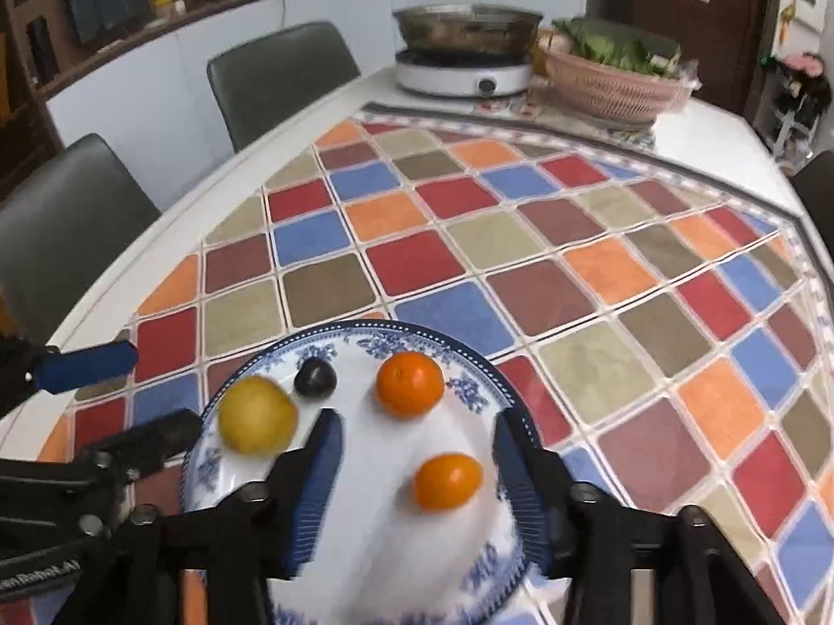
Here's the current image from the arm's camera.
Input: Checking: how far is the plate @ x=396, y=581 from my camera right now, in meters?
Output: 0.168 meters.
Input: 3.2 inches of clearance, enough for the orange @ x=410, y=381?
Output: Yes.
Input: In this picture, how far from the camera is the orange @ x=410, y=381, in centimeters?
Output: 21.3 centimeters.
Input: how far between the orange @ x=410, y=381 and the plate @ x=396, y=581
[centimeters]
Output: 11.1 centimeters.
